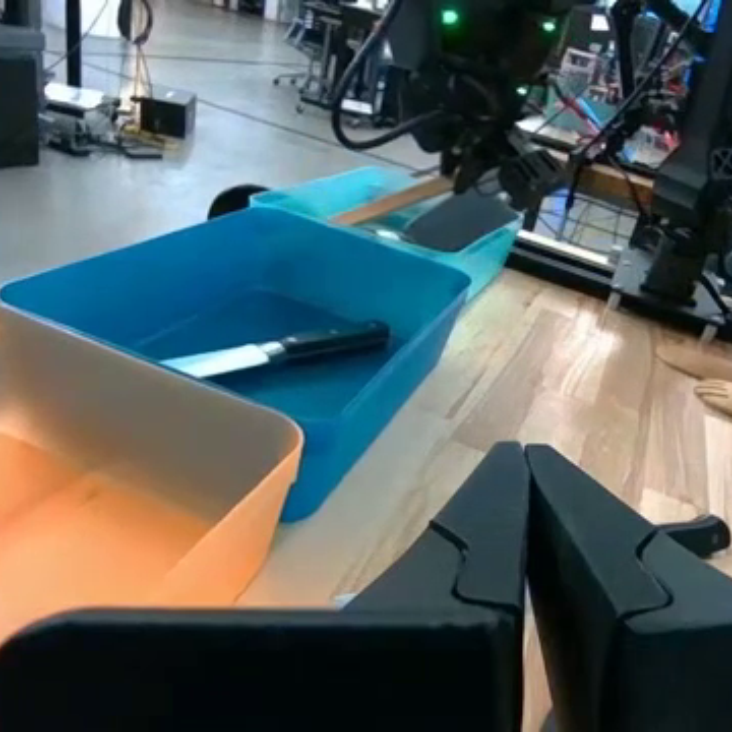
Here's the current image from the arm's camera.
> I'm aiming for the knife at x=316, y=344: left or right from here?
left
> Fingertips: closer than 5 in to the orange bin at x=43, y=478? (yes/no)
no
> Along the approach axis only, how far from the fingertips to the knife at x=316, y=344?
approximately 13.6 in
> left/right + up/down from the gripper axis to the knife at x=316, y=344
left 4.5 in, then down 3.3 in
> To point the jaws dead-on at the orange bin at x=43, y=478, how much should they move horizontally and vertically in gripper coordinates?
left 8.2 in, then down 3.8 in
